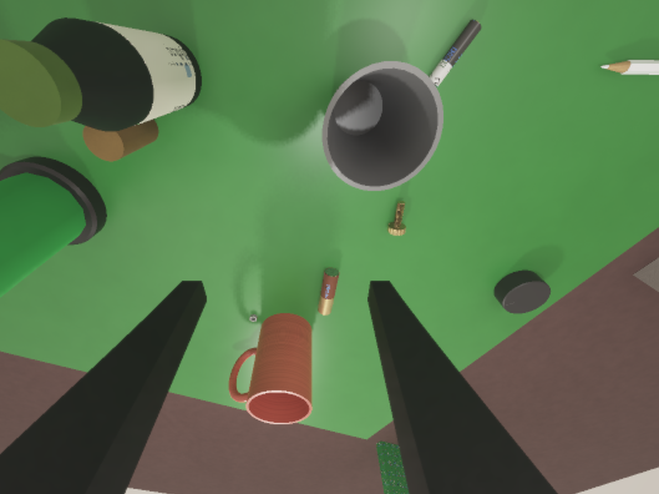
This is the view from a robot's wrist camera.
What is the forward (approach-axis) distance from the jaw tips to the cup @ (383, 125) in inches? No need to be exact.
7
How far in front of the tool tip does the cylinder @ (522, 292) sit along the tool axis, ignoring sideways offset in inches? No need to be exact.
7
Please report the distance between the fingertips and the mug @ (278, 372). Answer in inches. No need to be exact.
10
Which is closer to the manipulator's fingertips, the cylinder @ (120, 140) or the bottle @ (89, 75)?
bottle
Along the approach axis only, how far from the fingertips to the bolt @ (396, 225) in inches? No need to be exact.
7
How far do the fingertips need to slide left or right to match up with the battery @ (328, 291) in inches? No need to be exact.
1 right
